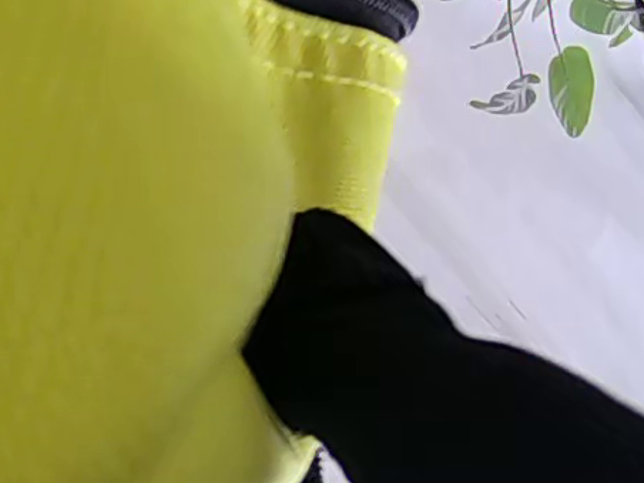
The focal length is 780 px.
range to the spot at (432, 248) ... 0.748 metres.
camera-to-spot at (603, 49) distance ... 1.010 metres.
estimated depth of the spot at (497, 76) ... 0.897 metres.
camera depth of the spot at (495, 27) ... 0.920 metres.
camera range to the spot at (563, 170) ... 0.902 metres.
